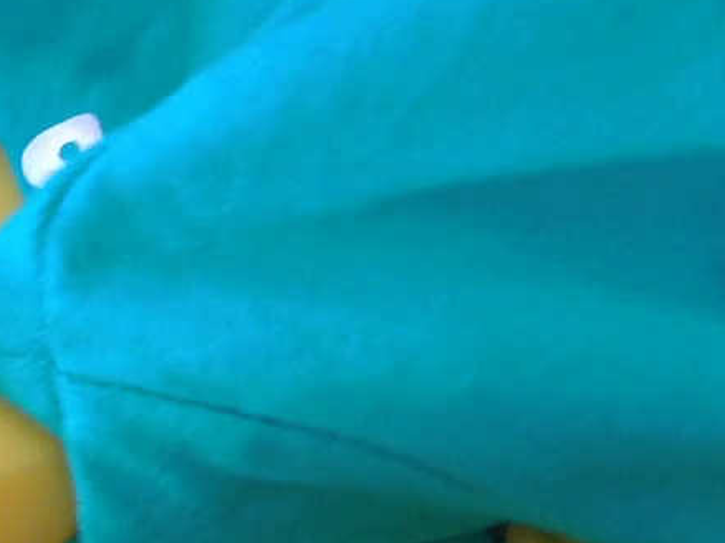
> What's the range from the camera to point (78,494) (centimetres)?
5.8 centimetres
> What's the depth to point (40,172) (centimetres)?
18.1 centimetres
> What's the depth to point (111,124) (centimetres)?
17.4 centimetres
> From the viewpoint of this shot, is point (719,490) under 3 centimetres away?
No
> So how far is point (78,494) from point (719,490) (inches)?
2.4 inches
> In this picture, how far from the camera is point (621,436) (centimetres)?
5.8 centimetres
